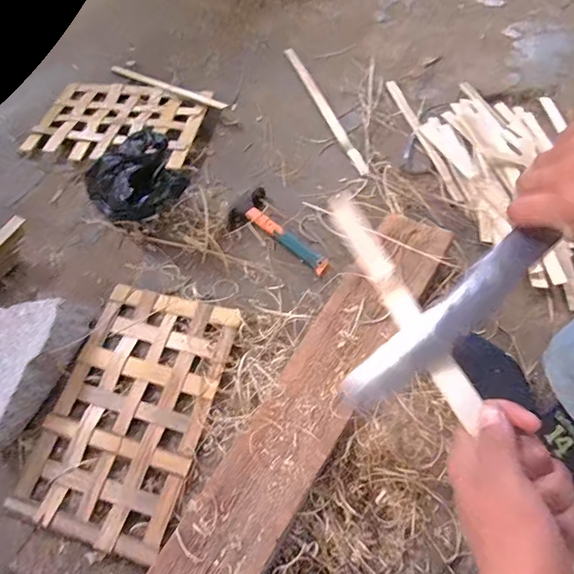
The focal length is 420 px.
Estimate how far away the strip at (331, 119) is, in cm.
88.9
